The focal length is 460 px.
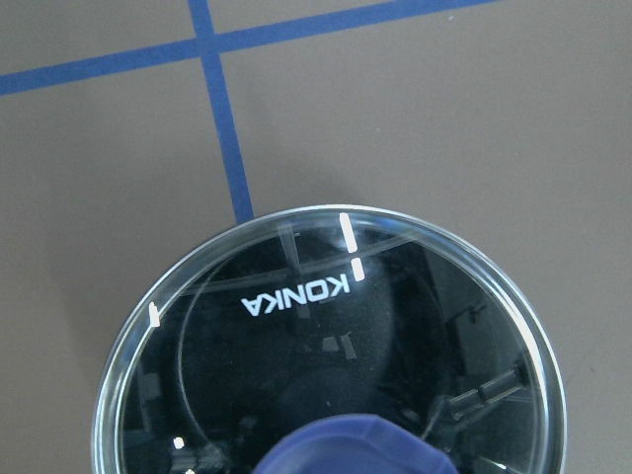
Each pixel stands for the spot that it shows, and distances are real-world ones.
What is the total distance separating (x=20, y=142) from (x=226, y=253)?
0.133 meters

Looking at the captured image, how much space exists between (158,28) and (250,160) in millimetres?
83

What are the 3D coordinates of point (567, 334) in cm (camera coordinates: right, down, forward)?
(14.7, 5.6, 26.8)

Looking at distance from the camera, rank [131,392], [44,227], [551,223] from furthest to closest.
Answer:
[551,223] > [44,227] > [131,392]

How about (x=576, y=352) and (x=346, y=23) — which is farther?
(x=576, y=352)

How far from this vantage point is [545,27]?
255mm

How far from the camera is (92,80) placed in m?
0.240

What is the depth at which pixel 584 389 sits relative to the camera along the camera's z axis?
0.889ft

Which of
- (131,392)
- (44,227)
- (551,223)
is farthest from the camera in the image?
(551,223)

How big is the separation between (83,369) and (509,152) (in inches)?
10.42

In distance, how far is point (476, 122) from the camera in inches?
10.08

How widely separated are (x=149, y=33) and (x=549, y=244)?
0.249 metres

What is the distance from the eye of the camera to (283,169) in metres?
0.250

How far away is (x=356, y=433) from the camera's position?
0.168 m

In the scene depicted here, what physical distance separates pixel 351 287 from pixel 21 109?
0.638 feet

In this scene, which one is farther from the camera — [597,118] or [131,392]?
[597,118]

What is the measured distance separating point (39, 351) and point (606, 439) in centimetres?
33.2

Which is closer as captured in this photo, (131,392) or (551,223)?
(131,392)

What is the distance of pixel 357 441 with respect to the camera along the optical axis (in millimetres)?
167

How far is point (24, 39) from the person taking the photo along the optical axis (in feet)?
0.775

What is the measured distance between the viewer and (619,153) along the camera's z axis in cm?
26.3

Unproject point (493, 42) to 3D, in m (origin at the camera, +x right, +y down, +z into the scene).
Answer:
(0.098, -0.109, 0.254)

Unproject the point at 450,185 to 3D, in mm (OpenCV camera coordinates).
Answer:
(76, -30, 257)
